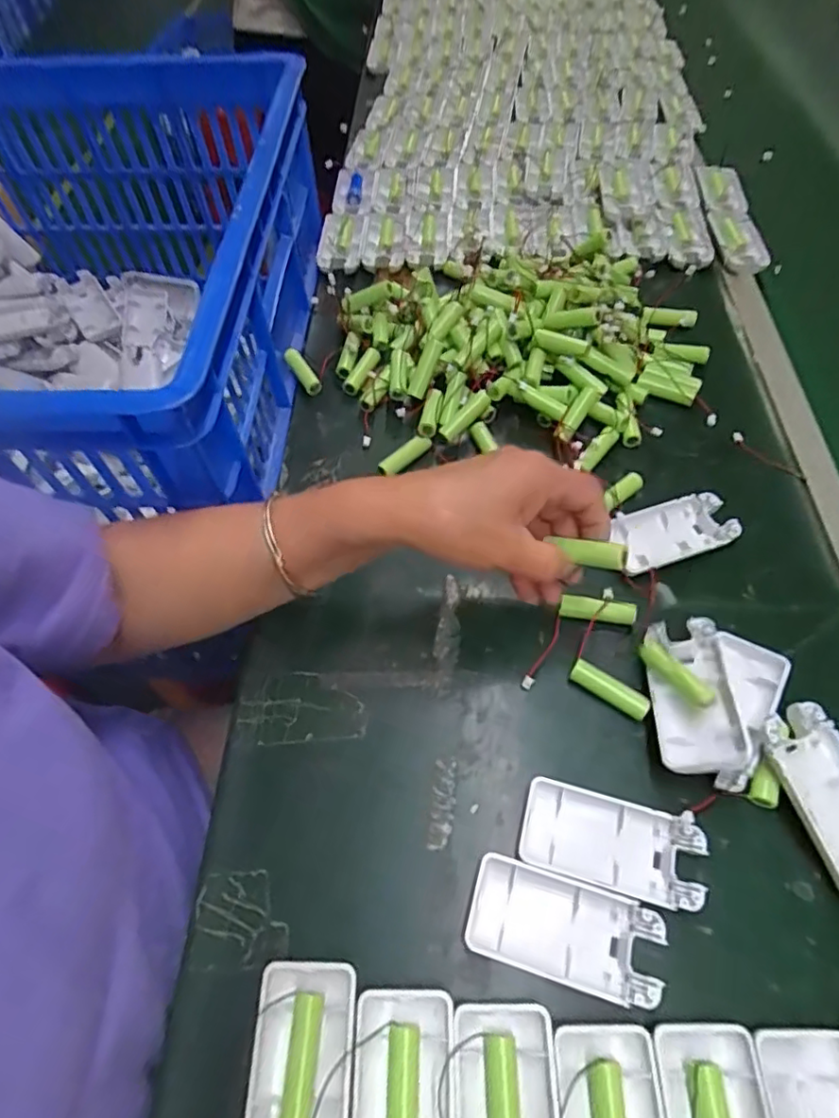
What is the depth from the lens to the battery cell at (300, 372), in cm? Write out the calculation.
Edges: (286, 349), (318, 394)
True span parallel to the image plane ≈ 4.9 cm
Span in the image = sqrt((318 - 286)^2 + (394 - 349)^2) = 55 px
Focal length ≈ 590 px
Depth = focal length * true span / span in the image = 590 * 4.9 / 55 = 52.6 cm
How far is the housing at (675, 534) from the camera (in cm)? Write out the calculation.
Edges: (626, 555), (739, 522)
True span parallel to the image plane ≈ 8.4 cm
Span in the image = sqrt((739 - 626)^2 + (555 - 522)^2) = 118 px
Depth = focal length * true span / span in the image = 590 * 8.4 / 118 = 42.0 cm
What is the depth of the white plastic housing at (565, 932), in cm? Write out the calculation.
Edges: (468, 915), (665, 985)
True span parallel to the image plane ≈ 10.6 cm
Span in the image = sqrt((665 - 468)^2 + (985 - 915)^2) = 209 px
Depth = focal length * true span / span in the image = 590 * 10.6 / 209 = 29.9 cm
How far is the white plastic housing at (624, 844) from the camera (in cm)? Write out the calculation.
Edges: (519, 843), (707, 889)
True span parallel to the image plane ≈ 10.5 cm
Span in the image = sqrt((707 - 519)^2 + (889 - 843)^2) = 194 px
Depth = focal length * true span / span in the image = 590 * 10.5 / 194 = 31.9 cm
